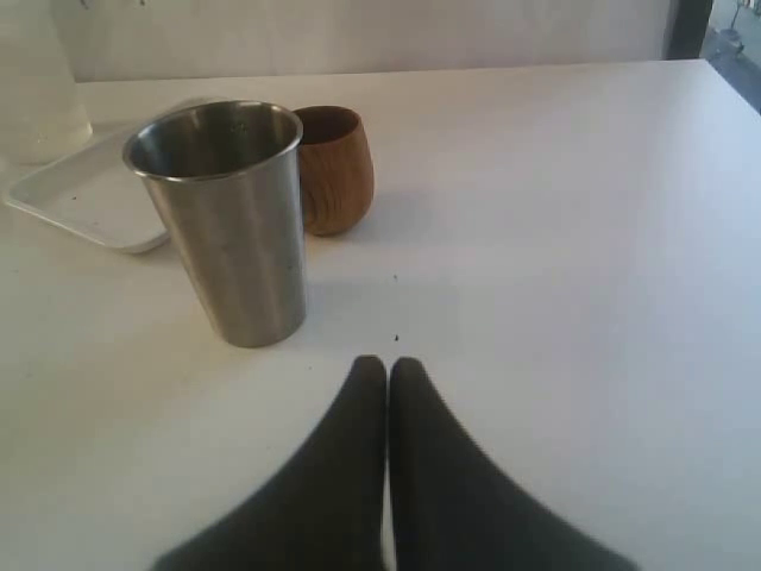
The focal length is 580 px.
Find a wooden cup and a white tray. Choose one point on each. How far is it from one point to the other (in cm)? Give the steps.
Wooden cup: pixel (334, 165), depth ~ 39.1 cm
White tray: pixel (83, 195), depth ~ 51.2 cm
Difference in the image plane ~ 22.6 cm
Depth difference = 51.2 - 39.1 = 12.1 cm
Distance = sqrt(difference in the image plane**2 + depth difference**2) = sqrt(22.6**2 + 12.1**2) = 25.6 cm
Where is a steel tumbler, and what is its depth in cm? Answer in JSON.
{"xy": [227, 221], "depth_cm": 27.5}
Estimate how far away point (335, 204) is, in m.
0.41
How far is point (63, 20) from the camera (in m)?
0.72
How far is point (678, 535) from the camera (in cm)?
23.9
